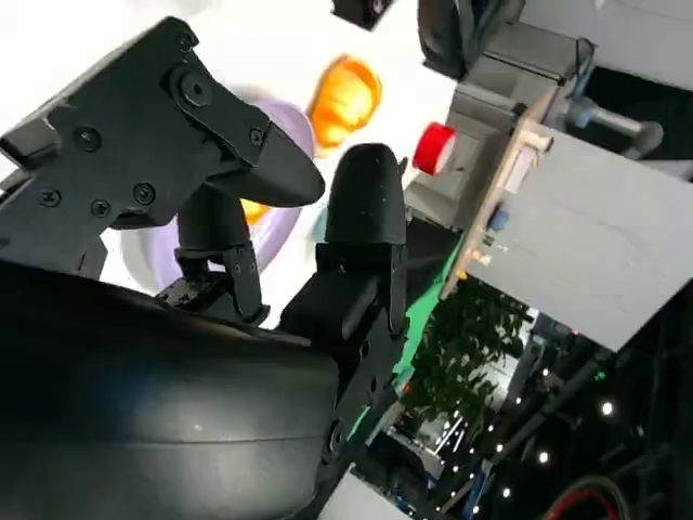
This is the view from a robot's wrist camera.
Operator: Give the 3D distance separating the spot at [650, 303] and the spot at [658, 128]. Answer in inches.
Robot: It's about 35 in.
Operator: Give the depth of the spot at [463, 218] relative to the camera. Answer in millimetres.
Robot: About 2374 mm.
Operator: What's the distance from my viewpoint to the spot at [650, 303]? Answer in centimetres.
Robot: It's roughly 221 cm from the lens.
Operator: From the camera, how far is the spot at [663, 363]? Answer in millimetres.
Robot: 3491 mm.
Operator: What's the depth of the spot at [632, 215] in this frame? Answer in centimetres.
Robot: I'd say 202 cm.
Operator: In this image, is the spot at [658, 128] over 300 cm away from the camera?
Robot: No.
